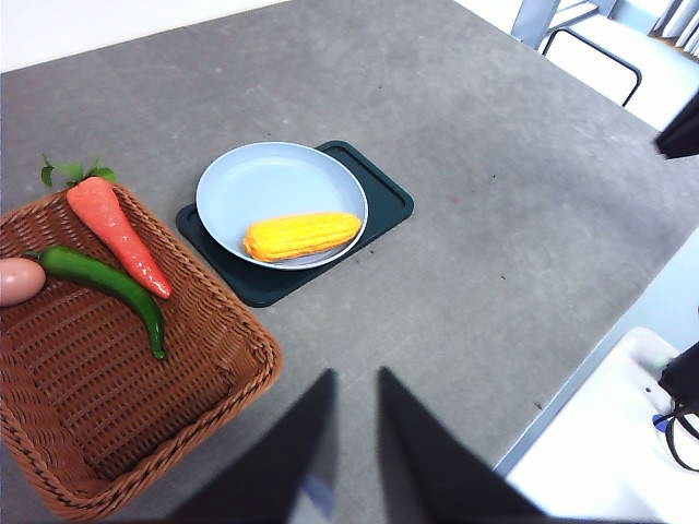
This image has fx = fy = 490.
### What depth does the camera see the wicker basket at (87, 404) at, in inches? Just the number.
16.7

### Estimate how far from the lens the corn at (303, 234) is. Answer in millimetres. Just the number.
543

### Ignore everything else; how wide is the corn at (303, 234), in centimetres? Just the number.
4.8

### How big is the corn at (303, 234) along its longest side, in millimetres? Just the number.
136

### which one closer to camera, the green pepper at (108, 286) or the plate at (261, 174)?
green pepper

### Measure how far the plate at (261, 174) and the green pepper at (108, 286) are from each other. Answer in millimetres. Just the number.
246

